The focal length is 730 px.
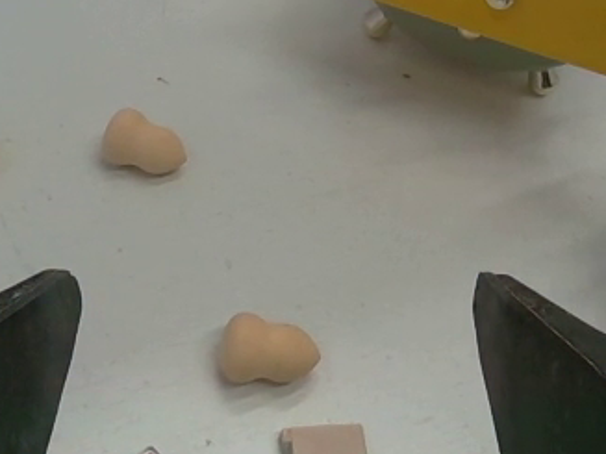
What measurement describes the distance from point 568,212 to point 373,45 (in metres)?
0.221

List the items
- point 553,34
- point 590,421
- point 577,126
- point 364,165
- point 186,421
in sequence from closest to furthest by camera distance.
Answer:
point 590,421 → point 186,421 → point 553,34 → point 364,165 → point 577,126

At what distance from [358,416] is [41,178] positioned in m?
0.259

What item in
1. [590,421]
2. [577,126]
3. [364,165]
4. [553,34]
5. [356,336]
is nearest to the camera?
[590,421]

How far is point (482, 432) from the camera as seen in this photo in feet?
1.401

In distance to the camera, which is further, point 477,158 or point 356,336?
point 477,158

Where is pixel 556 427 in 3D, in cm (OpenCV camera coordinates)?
(3.6, 2.8, 10.3)

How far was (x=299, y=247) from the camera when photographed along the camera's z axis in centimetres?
48.8

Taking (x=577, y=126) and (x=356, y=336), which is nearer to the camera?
(x=356, y=336)

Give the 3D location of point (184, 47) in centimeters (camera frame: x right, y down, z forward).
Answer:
(-9.7, -14.8, 59.4)

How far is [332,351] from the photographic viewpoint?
0.444 m

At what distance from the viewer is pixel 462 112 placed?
603mm

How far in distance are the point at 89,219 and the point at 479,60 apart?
35.9cm

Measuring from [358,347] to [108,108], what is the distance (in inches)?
10.13

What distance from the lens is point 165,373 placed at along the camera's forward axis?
16.43 inches

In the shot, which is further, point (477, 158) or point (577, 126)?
point (577, 126)

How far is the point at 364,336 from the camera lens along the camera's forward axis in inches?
17.89

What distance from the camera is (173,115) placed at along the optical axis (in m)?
0.544

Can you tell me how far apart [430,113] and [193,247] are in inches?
9.37

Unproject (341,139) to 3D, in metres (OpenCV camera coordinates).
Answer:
(0.030, -0.067, 0.558)

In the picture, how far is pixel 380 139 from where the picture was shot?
565mm

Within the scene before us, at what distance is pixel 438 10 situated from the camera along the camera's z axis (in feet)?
1.630

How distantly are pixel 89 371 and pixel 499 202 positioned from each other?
0.315 metres
